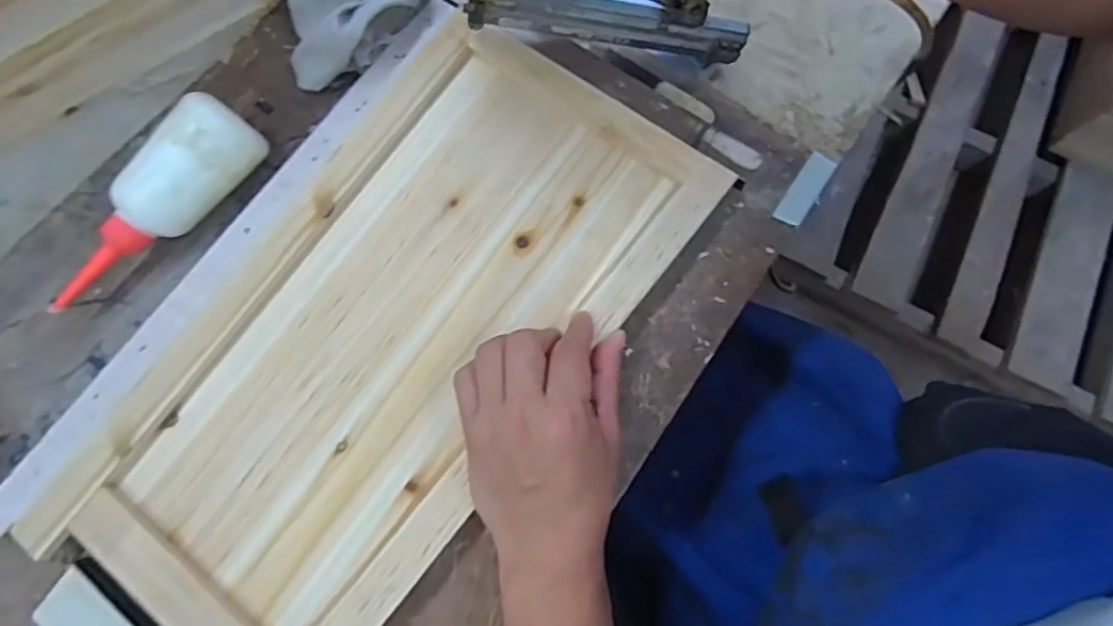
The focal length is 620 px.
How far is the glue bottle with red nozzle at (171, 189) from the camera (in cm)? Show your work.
Edge pixels: (50, 311), (243, 118)
Physical size ≈ 18.5 cm
Apparent size = √((243 − 50)² + (311 − 118)²) = 273 px
Distance from the camera = focal length × physical size / apparent size = 620 × 18.5 / 273 = 42.0 cm
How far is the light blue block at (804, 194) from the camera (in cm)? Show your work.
Edge pixels: (826, 156), (784, 224)
Physical size ≈ 5.9 cm
Apparent size = √((826 − 784)² + (224 − 156)²) = 80 px
Distance from the camera = focal length × physical size / apparent size = 620 × 5.9 / 80 = 45.7 cm
